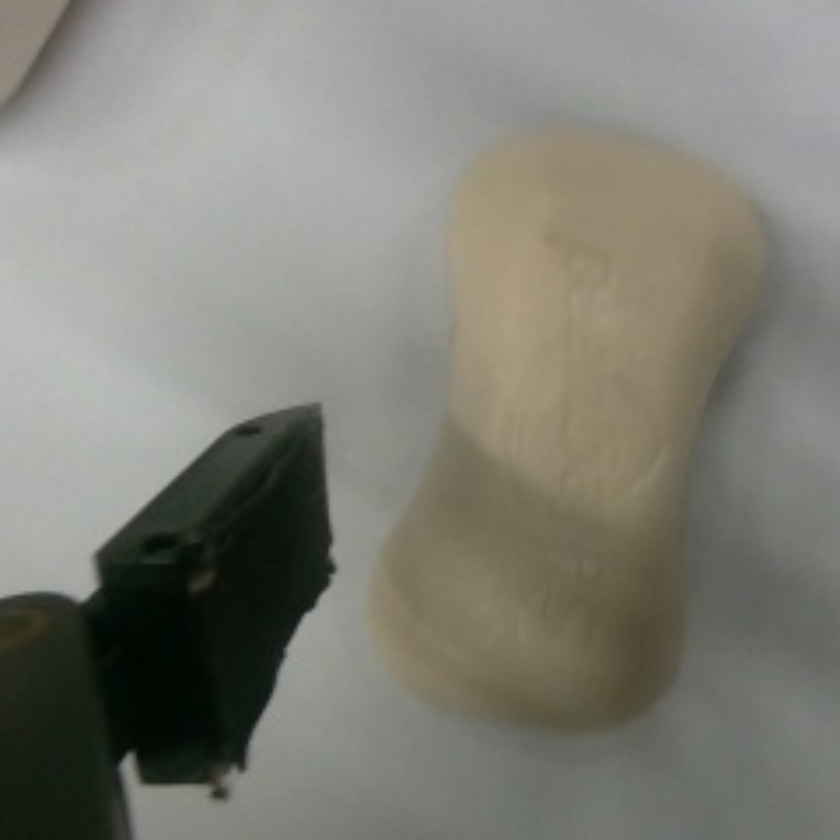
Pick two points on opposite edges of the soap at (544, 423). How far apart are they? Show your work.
Physical size ~ 3.9 cm
Edge pixels: (445, 402), (692, 454)
Size in the image = sqrt((692 - 445)**2 + (454 - 402)**2) = 252 px
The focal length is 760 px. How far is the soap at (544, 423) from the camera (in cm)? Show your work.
Distance = focal length * physical size / size in the image = 760 * 3.9 / 252 = 11.8 cm
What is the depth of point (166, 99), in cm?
13.7
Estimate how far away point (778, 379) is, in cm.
14.3
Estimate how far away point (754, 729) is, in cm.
14.4
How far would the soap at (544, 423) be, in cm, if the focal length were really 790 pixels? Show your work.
Distance = focal length * physical size / size in the image = 790 * 3.9 / 252 = 12.2 cm
